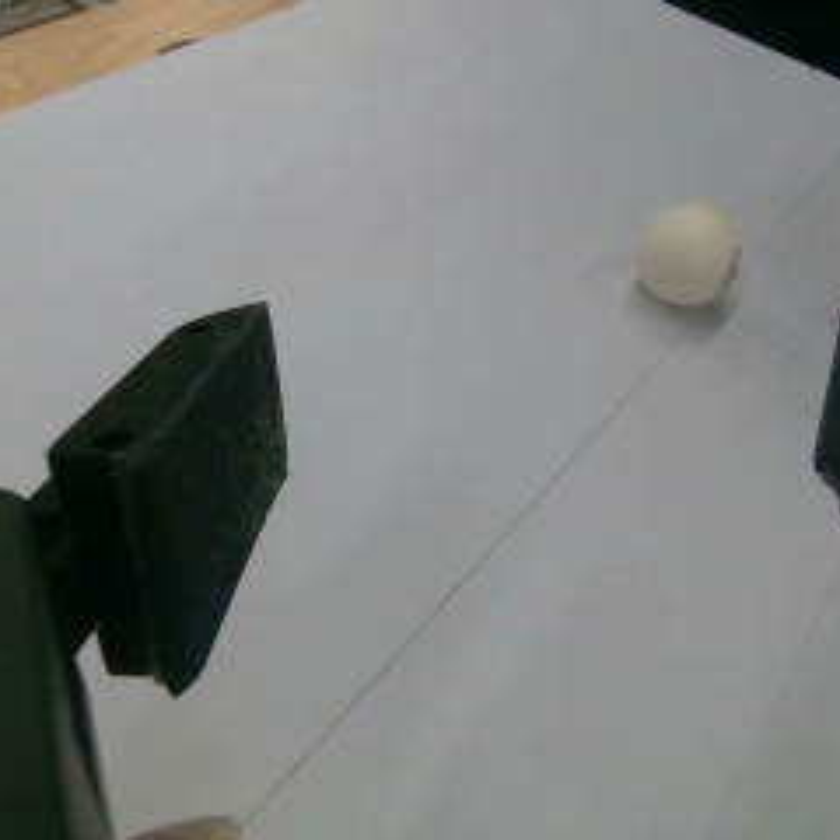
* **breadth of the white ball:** 4 cm
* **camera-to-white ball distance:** 29 cm
